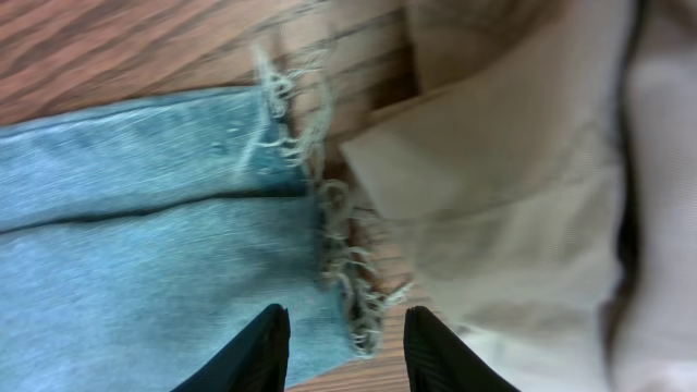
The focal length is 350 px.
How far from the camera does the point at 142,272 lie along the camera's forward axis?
16.4 centimetres

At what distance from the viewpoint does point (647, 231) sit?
0.07m

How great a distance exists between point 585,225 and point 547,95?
0.04 m

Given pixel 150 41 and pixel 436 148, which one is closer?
pixel 436 148

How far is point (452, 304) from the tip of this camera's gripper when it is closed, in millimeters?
38

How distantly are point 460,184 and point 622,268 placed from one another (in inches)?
1.93

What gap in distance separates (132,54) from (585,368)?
0.18 metres

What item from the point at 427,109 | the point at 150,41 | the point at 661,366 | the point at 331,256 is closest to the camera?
the point at 427,109

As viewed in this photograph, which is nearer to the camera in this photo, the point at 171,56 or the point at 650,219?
the point at 650,219

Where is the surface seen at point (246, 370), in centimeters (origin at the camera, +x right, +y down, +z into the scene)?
(-1.8, 3.1, 6.3)

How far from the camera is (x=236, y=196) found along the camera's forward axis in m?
0.14

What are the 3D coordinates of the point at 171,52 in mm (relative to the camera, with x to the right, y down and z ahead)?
(-59, -48, 118)

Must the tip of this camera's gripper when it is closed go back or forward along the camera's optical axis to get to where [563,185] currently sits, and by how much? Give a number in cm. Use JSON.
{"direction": "back", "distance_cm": 2.0}

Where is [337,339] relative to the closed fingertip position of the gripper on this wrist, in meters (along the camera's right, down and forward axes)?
(-0.004, 0.036, 0.078)

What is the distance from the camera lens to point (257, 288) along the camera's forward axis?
0.16m

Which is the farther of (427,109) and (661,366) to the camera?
(661,366)

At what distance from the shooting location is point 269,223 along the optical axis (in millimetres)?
144

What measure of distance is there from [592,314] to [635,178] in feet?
0.16

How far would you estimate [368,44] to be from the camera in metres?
0.11

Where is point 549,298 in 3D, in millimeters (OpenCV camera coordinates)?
(56, 29, 97)

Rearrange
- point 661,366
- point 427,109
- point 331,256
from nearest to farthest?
point 427,109 → point 661,366 → point 331,256

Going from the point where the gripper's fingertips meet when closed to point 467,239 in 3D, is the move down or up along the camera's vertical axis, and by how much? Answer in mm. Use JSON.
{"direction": "up", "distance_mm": 24}

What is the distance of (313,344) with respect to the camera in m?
0.17

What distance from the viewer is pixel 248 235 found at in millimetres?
147

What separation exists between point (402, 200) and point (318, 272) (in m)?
0.07

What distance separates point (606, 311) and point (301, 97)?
113mm

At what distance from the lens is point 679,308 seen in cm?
8.2
